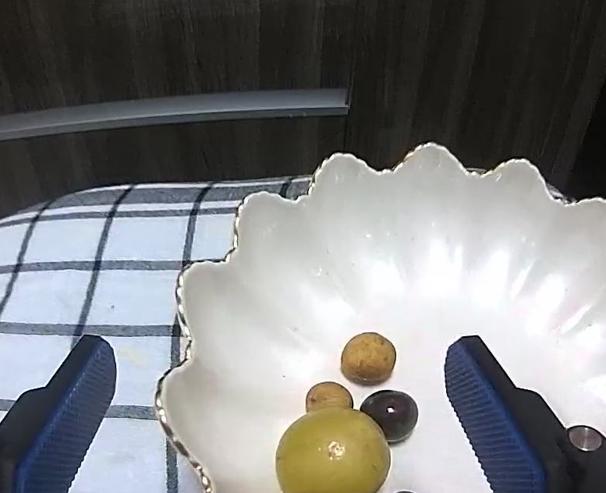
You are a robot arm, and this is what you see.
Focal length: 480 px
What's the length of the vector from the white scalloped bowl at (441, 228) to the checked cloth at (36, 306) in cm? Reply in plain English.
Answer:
Measured in 3D, the distance from the white scalloped bowl at (441, 228) to the checked cloth at (36, 306) is 26.5 cm.
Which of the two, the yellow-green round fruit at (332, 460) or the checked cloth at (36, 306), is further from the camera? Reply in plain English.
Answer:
Depth comparison of the yellow-green round fruit at (332, 460) and the checked cloth at (36, 306): the farther is the checked cloth.
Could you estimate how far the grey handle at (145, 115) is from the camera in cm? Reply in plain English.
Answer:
The depth at the grey handle at (145, 115) is 58.0 cm.
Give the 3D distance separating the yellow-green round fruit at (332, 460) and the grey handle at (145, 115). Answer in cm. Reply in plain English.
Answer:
Measured point to point, the yellow-green round fruit at (332, 460) and the grey handle at (145, 115) are 52.5 cm apart.
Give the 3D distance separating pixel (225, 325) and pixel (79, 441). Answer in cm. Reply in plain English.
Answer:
The straight-line distance between pixel (225, 325) and pixel (79, 441) is 14.1 cm.
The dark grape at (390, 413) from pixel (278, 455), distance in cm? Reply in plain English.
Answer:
Between the dark grape at (390, 413) and pixel (278, 455), the distance is 5.7 cm.
